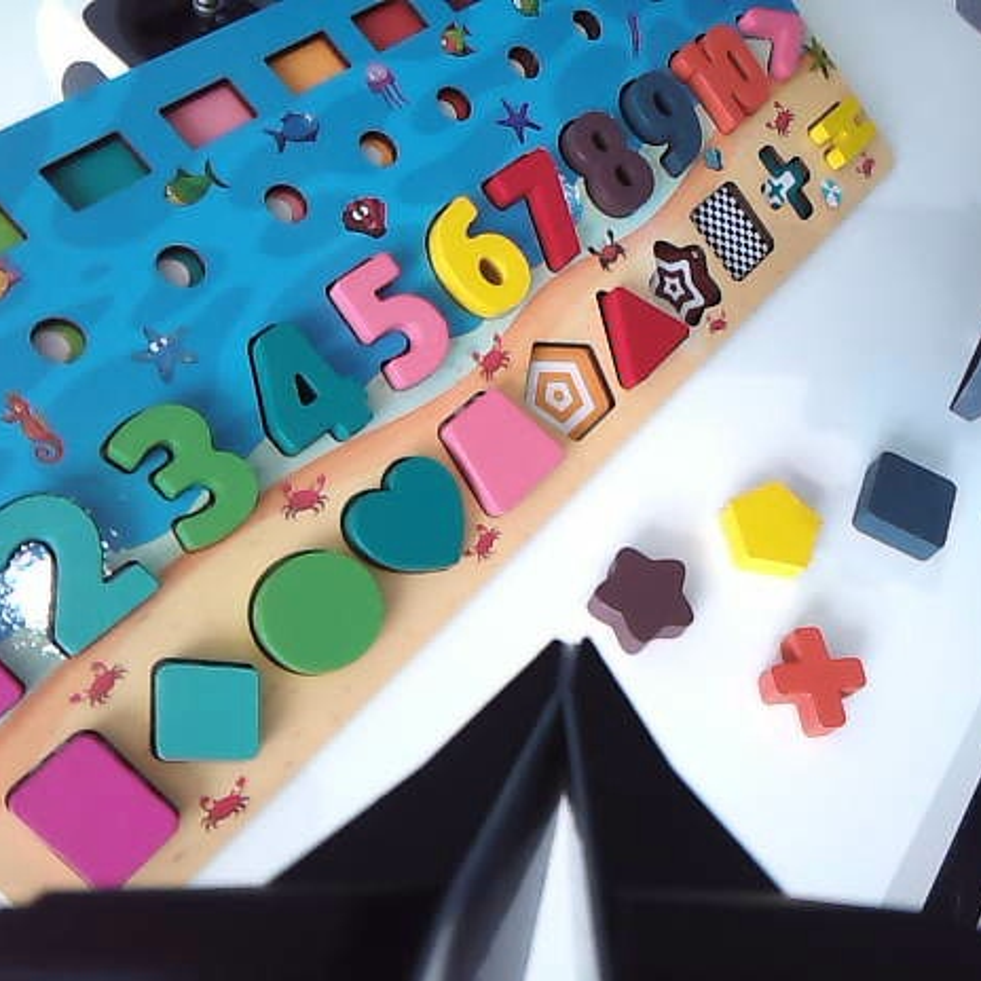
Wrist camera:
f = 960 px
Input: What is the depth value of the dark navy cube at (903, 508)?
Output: 36.2 centimeters
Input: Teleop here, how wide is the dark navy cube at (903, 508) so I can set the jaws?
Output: 3.6 centimeters
